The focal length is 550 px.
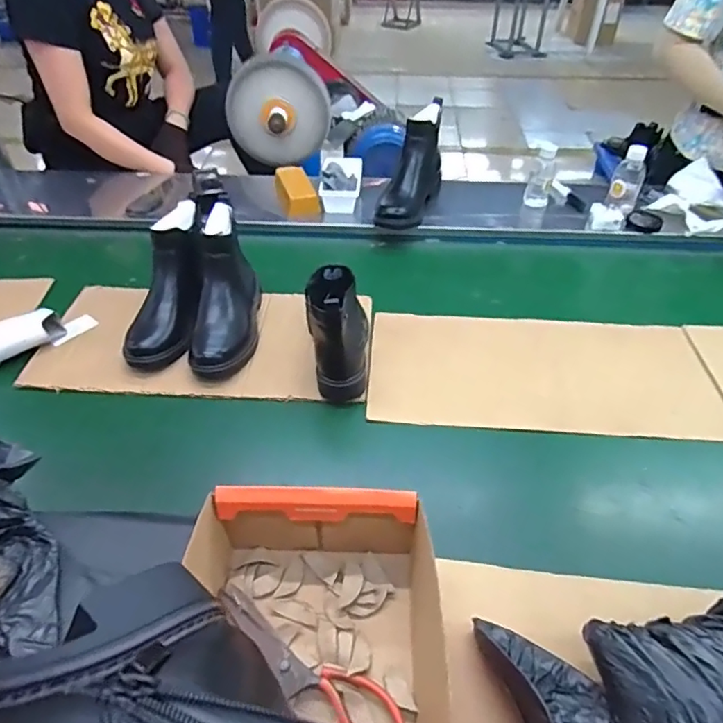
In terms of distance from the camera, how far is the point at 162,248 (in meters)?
0.841

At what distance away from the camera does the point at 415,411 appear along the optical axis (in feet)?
2.542

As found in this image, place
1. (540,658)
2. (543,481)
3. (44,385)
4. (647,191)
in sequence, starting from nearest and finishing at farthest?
(540,658)
(543,481)
(44,385)
(647,191)

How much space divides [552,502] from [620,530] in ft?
0.272

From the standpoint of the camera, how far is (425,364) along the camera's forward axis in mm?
830

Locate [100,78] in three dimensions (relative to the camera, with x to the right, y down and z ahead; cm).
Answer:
(-60.9, -66.1, 129.8)

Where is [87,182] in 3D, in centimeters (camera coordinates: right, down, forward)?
(-70.8, -46.1, 142.4)

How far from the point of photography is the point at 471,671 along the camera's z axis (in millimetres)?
491

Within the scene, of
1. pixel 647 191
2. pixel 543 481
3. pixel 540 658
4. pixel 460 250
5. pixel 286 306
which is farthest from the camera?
pixel 647 191

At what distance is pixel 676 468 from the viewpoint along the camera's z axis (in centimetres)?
70.6

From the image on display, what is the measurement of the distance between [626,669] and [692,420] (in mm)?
464

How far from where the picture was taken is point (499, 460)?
73.8 cm

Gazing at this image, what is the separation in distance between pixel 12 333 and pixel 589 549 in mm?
868

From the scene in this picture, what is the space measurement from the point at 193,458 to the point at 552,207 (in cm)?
93.1

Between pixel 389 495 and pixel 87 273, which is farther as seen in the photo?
pixel 87 273

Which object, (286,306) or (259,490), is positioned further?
(286,306)

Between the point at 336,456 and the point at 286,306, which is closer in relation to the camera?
the point at 336,456

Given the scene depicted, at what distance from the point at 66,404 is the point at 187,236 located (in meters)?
0.303

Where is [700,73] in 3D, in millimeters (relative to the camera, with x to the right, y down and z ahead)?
(708, -601, 1160)

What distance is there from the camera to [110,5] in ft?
4.286

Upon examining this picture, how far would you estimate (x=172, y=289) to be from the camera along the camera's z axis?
848 millimetres

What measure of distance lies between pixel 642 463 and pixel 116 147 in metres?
1.327

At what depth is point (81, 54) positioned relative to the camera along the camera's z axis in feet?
4.094
